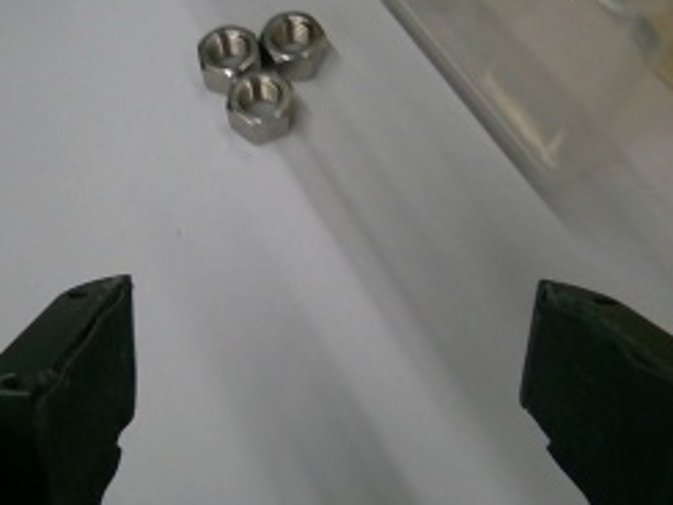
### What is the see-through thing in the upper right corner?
It looks like part of a clear plastic container or lid, though only its edge is in view.

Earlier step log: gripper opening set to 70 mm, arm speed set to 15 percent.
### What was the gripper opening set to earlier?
The gripper opening was set to 70 mm.

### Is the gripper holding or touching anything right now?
No, the gripper's fingers are apart with nothing between them.

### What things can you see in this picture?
I can see three metal hex nuts on a white surface, part of a clear plastic object at the top right, and two dark gripper fingers.

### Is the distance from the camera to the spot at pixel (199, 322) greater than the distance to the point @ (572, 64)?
Nope.

